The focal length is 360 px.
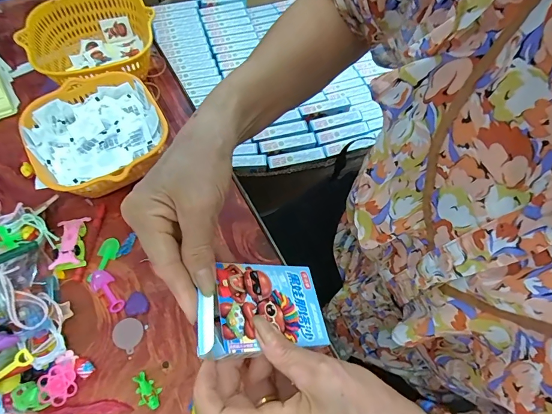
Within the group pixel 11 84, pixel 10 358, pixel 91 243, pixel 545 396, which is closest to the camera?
pixel 545 396

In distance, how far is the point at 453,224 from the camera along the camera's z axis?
228mm

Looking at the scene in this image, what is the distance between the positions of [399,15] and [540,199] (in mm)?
192

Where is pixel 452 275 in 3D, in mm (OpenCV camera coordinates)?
(113, 44, 232)

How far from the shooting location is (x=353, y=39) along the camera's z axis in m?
0.343

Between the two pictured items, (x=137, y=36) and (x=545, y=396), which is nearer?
(x=545, y=396)

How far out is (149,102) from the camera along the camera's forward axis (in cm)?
40.5

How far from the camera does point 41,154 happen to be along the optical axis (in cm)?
37.7

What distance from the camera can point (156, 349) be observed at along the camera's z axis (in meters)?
0.343

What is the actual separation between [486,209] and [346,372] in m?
0.125

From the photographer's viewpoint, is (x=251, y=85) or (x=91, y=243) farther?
(x=91, y=243)

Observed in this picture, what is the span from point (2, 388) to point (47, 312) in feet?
0.217

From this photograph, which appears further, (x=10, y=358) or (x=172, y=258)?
(x=10, y=358)

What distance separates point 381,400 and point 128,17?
0.555m

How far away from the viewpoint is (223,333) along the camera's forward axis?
0.238 metres

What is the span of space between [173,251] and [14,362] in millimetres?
199

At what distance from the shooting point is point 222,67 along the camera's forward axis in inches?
25.80

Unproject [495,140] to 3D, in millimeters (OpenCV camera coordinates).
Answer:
(115, -35, 190)

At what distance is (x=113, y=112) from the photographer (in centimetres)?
42.1

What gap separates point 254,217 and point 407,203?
19.9 centimetres

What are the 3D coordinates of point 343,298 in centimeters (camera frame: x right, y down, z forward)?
(7.6, 10.3, 41.0)

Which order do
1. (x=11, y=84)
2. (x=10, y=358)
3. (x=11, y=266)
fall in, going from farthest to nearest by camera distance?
1. (x=11, y=84)
2. (x=11, y=266)
3. (x=10, y=358)

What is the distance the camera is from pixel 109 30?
0.514 m
